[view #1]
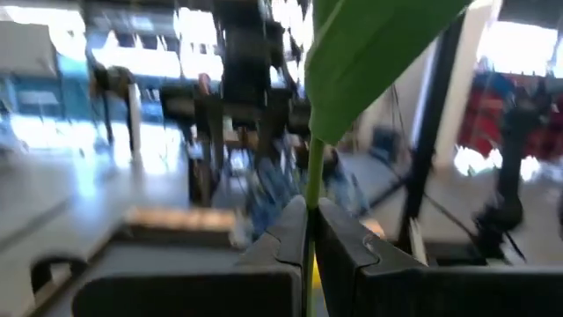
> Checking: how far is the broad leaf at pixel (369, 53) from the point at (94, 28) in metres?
5.01 metres
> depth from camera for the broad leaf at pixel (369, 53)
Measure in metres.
0.07 metres
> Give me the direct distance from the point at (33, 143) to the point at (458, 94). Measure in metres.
6.03 metres
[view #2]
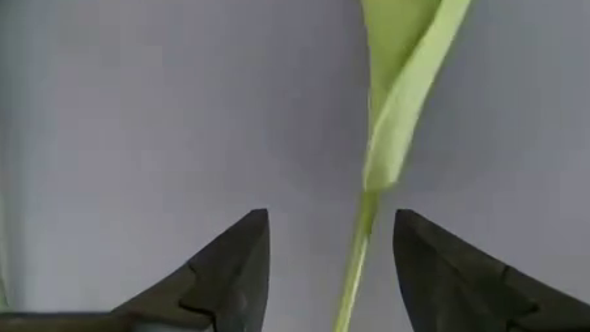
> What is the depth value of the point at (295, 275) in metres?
0.13 metres
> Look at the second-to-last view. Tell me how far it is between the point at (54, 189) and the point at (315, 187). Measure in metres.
3.29 metres
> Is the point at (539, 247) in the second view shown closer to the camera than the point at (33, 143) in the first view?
yes
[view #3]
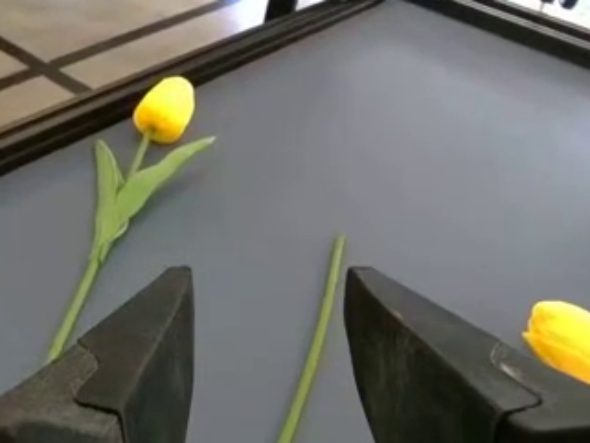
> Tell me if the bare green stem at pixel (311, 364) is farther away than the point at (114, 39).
no
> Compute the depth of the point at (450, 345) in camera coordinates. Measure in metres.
0.08 metres
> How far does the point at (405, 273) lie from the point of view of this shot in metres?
0.34 metres
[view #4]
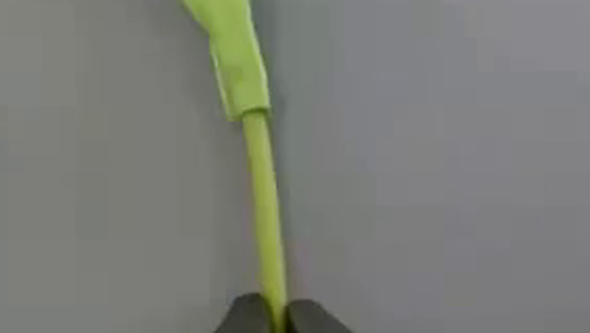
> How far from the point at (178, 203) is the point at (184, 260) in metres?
0.01 metres
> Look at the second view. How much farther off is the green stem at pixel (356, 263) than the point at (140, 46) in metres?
0.02 metres
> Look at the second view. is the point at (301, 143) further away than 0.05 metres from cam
yes
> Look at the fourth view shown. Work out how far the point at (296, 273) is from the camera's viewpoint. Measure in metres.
0.11 metres
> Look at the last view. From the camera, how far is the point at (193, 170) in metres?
0.11 metres
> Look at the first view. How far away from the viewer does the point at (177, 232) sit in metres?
0.73 metres
